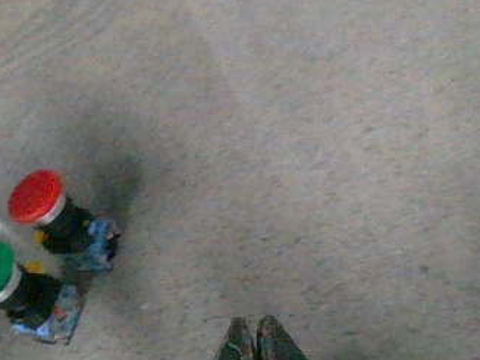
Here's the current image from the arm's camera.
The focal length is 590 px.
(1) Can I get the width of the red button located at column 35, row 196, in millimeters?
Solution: 39 mm.
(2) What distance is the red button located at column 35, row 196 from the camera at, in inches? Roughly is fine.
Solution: 14 in.
